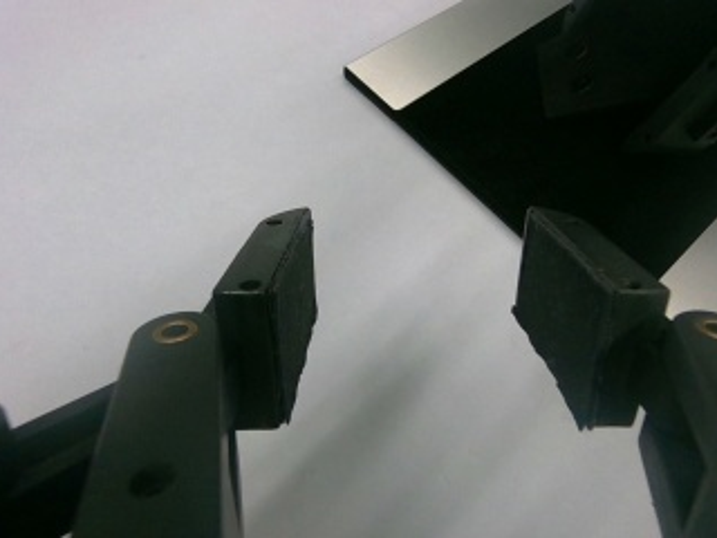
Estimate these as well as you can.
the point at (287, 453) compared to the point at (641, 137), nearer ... the point at (287, 453)
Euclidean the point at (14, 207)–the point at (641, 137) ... 0.209m
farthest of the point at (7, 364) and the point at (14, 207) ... the point at (14, 207)
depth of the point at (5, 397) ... 0.129m
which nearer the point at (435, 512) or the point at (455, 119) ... the point at (435, 512)
